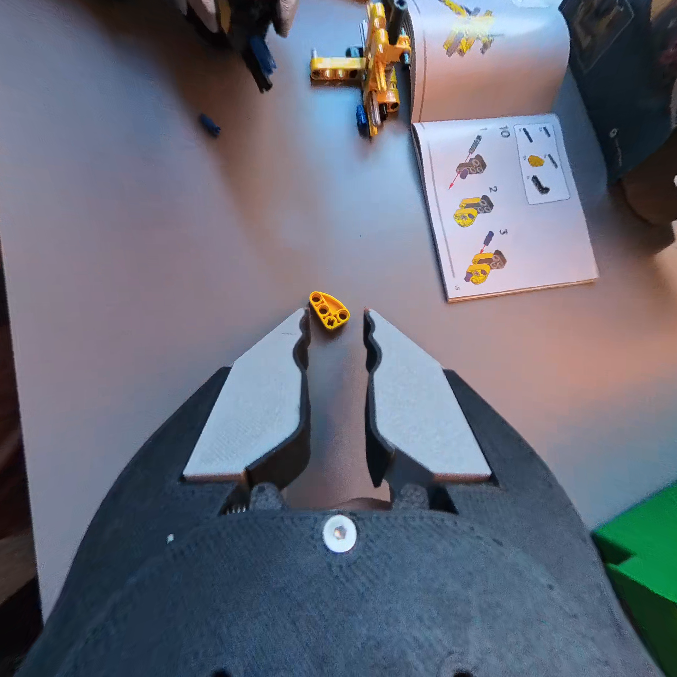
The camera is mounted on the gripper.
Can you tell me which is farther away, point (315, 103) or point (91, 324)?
point (315, 103)

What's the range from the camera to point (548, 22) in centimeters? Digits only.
17.6

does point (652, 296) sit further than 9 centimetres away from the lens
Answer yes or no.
Yes

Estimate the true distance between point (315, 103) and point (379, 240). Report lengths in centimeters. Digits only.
10.1

